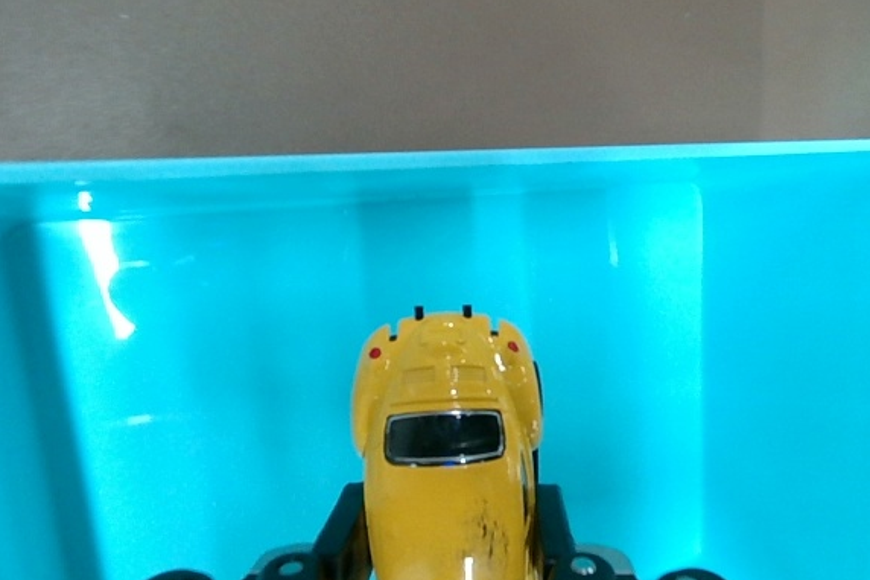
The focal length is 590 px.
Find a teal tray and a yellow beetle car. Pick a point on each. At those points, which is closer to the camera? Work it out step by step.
Teal tray: at (704, 294), depth ≈ 31.5 cm
Yellow beetle car: at (447, 391), depth ≈ 13.7 cm
Compare the depths: 13.7 < 31.5
Answer: yellow beetle car
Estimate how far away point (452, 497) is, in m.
0.13
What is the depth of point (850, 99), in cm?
34.5
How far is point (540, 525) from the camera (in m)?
0.14
